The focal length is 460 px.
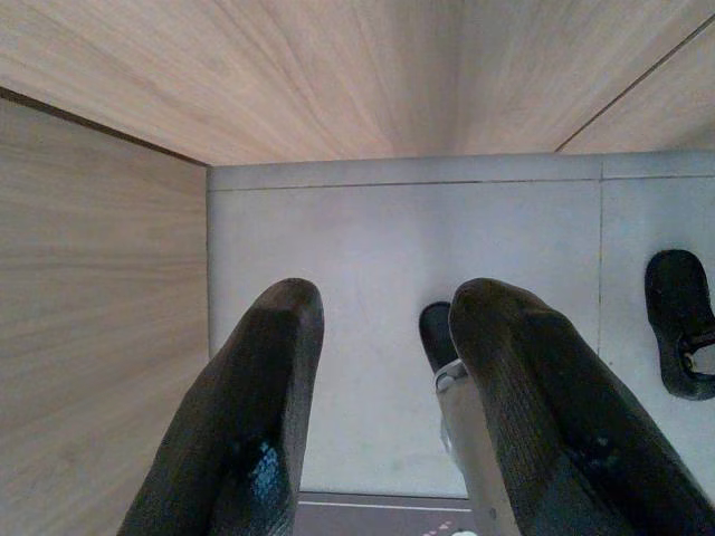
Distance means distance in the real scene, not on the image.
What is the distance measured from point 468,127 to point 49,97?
39.7 cm

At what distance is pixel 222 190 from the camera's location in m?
0.727

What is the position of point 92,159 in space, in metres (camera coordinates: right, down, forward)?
(-0.277, -0.112, 0.466)

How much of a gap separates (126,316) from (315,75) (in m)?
0.364

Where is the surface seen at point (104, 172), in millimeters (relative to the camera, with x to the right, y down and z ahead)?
(-276, -102, 486)

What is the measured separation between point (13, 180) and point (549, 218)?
62.6 cm

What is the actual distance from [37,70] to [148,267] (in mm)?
283

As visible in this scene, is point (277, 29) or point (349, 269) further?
point (349, 269)

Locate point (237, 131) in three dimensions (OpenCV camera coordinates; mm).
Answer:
(-136, -150, 499)

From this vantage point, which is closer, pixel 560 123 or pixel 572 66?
pixel 572 66

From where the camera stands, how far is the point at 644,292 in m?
0.643

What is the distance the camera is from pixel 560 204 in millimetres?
651

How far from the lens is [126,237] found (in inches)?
20.76

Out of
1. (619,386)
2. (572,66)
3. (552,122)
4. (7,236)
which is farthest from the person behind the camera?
(552,122)

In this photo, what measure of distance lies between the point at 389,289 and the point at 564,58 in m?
0.435

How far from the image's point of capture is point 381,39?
11.19 inches

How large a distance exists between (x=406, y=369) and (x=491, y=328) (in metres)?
0.637

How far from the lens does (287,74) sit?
340 mm

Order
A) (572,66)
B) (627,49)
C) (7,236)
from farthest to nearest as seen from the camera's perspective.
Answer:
(7,236) → (572,66) → (627,49)

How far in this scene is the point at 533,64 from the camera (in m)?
0.323

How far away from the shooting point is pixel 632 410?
0.200ft

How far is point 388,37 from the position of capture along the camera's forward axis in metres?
0.281

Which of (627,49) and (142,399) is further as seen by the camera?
(142,399)
